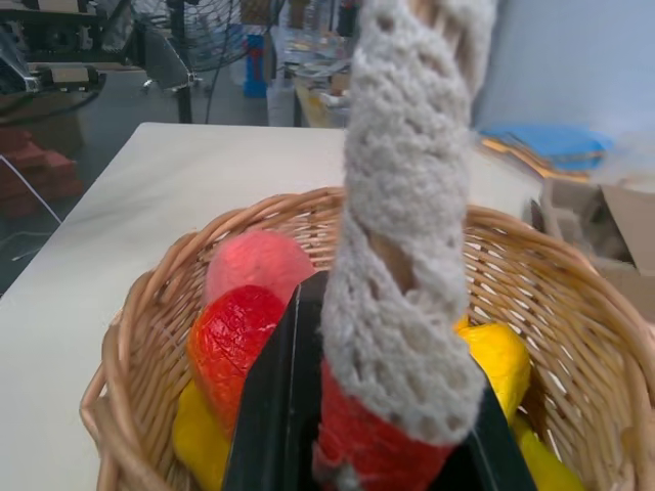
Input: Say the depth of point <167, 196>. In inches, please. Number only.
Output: 17.3
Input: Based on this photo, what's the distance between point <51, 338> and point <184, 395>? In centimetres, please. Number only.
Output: 14.8
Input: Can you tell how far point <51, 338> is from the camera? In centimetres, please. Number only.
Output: 26.5
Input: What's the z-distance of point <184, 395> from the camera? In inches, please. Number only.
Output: 6.9
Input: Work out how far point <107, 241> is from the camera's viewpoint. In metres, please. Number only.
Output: 0.364
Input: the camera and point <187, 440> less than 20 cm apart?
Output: yes
